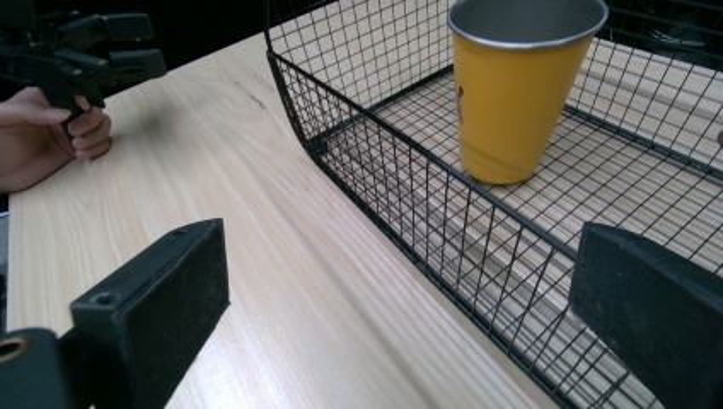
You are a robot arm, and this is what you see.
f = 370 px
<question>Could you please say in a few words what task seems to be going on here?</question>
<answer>Handling a cup in a wire basket</answer>
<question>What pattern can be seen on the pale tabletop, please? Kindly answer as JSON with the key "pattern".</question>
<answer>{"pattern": "wood grain"}</answer>
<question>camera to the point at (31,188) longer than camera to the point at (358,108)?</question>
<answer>Yes</answer>
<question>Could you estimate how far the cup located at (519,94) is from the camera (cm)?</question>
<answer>~20.8 cm</answer>
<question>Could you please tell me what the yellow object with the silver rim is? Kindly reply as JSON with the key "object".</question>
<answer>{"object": "cup"}</answer>
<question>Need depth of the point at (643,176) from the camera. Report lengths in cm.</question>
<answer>~26.9 cm</answer>
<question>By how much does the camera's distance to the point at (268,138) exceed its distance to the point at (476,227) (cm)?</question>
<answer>~11.1 cm</answer>
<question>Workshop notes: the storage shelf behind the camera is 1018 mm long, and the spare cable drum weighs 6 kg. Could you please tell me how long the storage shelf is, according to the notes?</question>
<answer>1018 mm</answer>
